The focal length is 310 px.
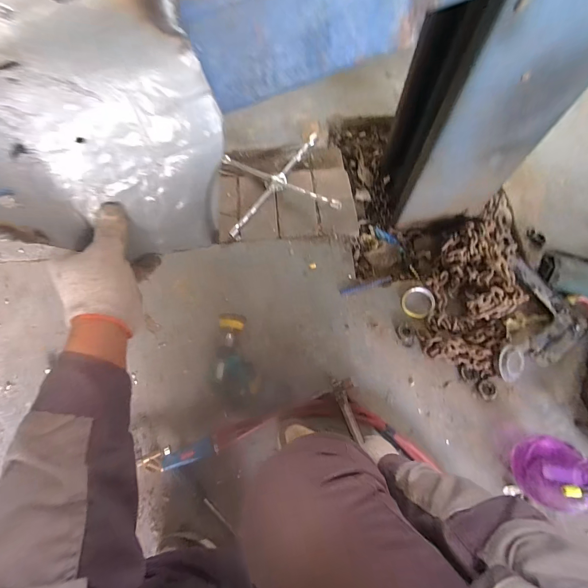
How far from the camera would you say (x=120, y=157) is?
0.297 m

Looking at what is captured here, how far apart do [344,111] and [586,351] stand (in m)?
1.043

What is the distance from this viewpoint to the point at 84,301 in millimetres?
286

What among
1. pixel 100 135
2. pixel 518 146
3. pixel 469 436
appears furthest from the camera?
pixel 469 436

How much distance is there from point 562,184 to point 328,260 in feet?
2.444

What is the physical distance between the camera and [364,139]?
3.522ft

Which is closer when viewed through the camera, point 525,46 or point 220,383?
point 525,46

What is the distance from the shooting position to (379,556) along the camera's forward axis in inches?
10.44

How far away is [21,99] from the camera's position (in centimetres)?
23.6

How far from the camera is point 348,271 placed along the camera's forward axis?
2.849ft

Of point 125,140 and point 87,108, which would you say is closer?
point 87,108

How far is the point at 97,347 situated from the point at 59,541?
14.5 centimetres

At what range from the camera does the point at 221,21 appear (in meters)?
0.250

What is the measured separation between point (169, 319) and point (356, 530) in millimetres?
696

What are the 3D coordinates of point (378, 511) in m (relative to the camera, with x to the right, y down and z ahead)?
(0.078, 0.201, 0.291)

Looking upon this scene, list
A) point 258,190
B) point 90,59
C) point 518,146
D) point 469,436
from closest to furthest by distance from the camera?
point 90,59
point 518,146
point 469,436
point 258,190

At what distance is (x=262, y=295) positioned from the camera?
854mm

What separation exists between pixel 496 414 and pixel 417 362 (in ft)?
0.701

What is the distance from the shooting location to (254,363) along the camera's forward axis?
78.8 cm

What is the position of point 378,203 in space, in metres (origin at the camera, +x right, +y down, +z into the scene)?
(0.265, -0.285, 0.983)

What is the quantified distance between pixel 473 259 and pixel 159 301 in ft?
2.738

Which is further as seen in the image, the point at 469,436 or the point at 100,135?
the point at 469,436

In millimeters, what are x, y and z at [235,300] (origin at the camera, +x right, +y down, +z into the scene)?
(-158, 18, 844)
